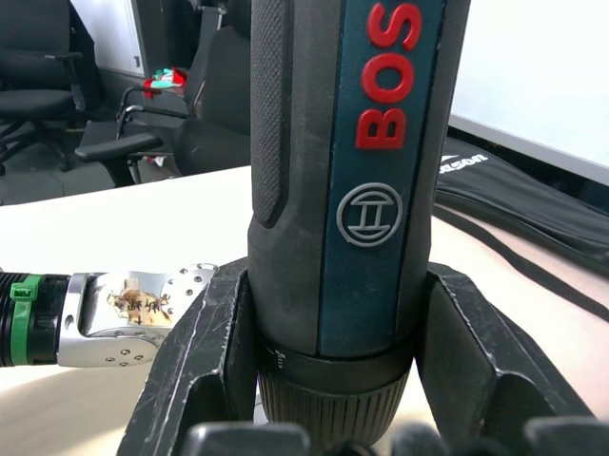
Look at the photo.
Report the depth value at pixel (471, 180). Measure in cm. Answer: 58.4 centimetres
Report the depth value at pixel (289, 324). Measure in cm. Answer: 7.2 centimetres
Report the depth value at pixel (450, 271). Measure in cm. Answer: 8.0 centimetres
Report the depth value at pixel (470, 200). Measure in cm. Answer: 53.1 centimetres
